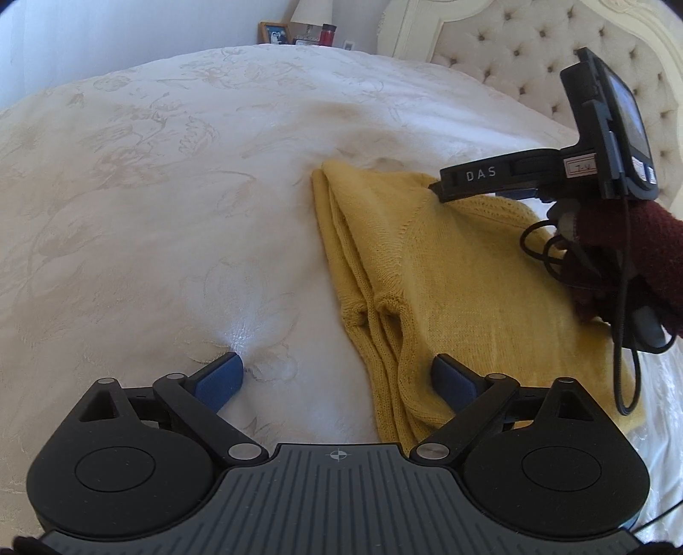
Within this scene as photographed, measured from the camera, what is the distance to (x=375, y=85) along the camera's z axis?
50.0 cm

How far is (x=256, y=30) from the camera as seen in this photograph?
115.0cm

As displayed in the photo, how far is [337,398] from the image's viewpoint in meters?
0.12

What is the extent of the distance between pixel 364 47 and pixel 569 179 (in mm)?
1582

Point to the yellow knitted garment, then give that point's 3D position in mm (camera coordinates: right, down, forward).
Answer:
(448, 290), at (58, 3, 159)

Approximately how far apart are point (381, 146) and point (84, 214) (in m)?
0.28

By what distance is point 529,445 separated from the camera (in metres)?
0.06

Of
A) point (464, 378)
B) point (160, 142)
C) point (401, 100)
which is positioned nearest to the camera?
point (464, 378)

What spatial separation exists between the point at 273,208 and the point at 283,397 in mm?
123

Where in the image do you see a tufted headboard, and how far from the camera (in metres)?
(525, 56), 0.865 metres

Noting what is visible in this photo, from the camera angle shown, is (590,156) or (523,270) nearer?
(590,156)

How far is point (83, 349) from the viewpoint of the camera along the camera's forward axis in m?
0.10

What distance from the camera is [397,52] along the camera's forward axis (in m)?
1.15

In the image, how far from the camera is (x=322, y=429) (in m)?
0.11

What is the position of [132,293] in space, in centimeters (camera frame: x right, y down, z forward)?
(-9.9, 0.4, 13.0)

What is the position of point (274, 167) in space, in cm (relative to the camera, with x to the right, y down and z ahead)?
(-4.9, -8.9, 22.9)

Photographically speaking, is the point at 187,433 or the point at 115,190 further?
the point at 115,190

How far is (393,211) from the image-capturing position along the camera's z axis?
0.615 ft

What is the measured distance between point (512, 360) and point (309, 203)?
0.523ft
